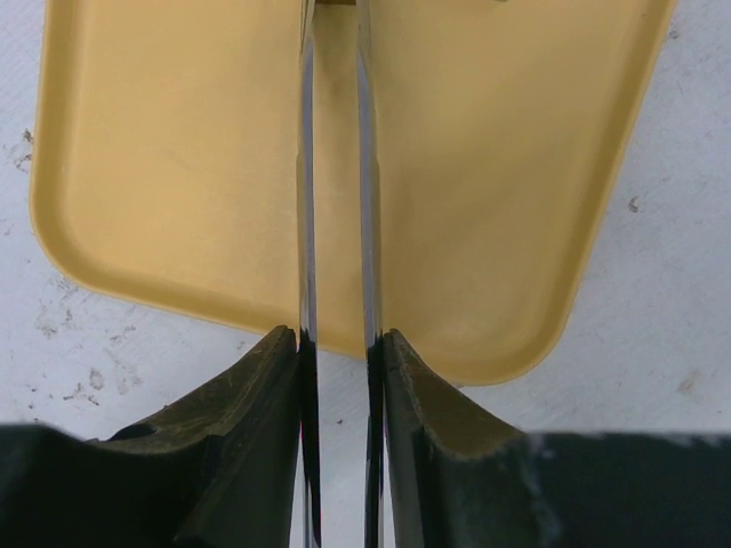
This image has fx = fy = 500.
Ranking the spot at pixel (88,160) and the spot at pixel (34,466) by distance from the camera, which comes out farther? the spot at pixel (88,160)
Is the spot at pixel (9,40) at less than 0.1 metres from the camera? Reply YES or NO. NO
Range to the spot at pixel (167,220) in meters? 0.207 metres
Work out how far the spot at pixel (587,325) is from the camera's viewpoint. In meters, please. 0.209 metres
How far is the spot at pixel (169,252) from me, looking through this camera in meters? 0.210 metres
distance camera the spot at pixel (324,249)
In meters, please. 0.206 metres
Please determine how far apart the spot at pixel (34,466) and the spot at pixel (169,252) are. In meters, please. 0.189 metres
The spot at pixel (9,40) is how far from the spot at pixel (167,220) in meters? 0.096 metres
